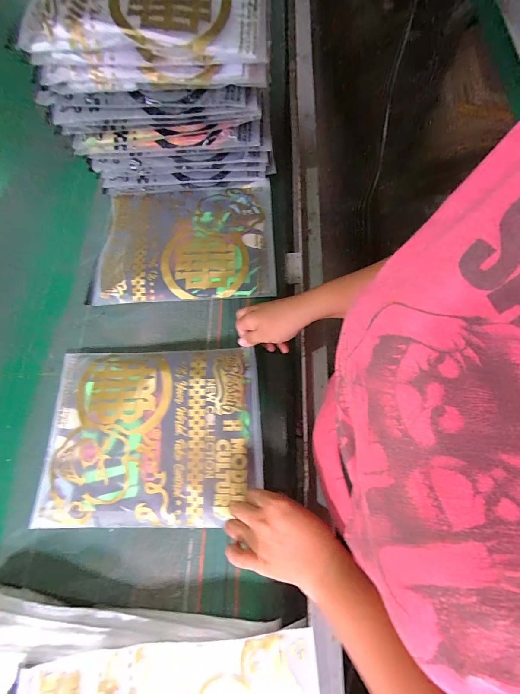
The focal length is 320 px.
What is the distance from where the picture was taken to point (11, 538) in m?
0.438

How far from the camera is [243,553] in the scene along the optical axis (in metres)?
0.328

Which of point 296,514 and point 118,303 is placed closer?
point 296,514

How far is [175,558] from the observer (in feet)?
1.333

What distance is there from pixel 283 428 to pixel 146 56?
1.741 ft

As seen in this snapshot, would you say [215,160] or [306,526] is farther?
[215,160]

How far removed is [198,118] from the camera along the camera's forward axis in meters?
0.477

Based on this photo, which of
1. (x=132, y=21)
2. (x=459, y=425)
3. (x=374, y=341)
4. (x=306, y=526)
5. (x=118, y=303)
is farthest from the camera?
(x=118, y=303)

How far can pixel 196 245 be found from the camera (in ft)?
1.783

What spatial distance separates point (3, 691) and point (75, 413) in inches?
11.63

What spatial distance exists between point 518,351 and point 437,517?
9.6 cm

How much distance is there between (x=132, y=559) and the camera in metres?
0.411

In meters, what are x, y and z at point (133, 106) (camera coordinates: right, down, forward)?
(-0.188, -0.356, 0.468)

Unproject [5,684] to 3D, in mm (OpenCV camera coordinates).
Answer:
(-268, 355, 333)

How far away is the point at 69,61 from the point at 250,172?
0.289 meters

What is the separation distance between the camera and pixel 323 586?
307 mm

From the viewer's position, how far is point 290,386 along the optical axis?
0.467m

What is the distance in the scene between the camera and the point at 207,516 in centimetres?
40.5

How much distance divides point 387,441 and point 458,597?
8.0 centimetres

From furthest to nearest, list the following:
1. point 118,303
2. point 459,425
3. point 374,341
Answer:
point 118,303 > point 374,341 > point 459,425

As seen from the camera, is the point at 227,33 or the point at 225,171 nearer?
the point at 227,33

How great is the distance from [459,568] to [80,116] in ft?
2.214

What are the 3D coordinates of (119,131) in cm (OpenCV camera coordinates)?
(-22.4, -34.4, 50.4)
